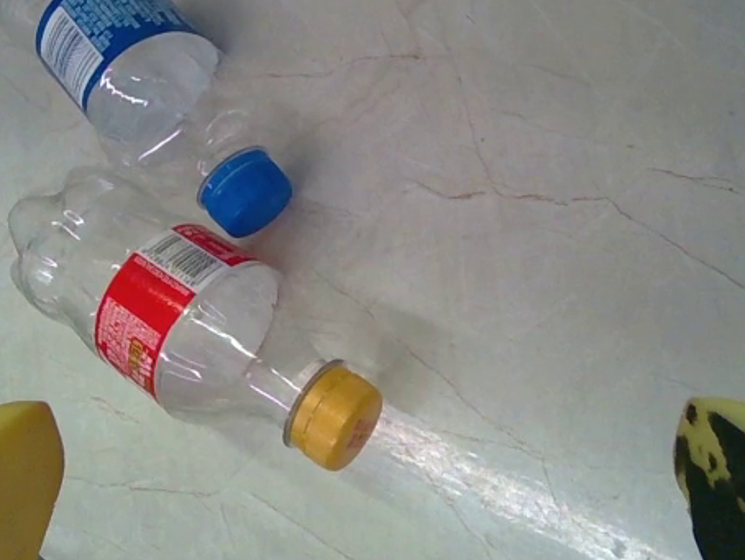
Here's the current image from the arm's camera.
Estimate the left/right move needed to align the gripper with the bottle at [173, 304]. Roughly is fine. -> My estimate is 6 centimetres to the left.
How far does the TCP still need to travel forward to reach the level of the bottle at [173, 304]? Roughly is fine. -> I'd say 11 centimetres.
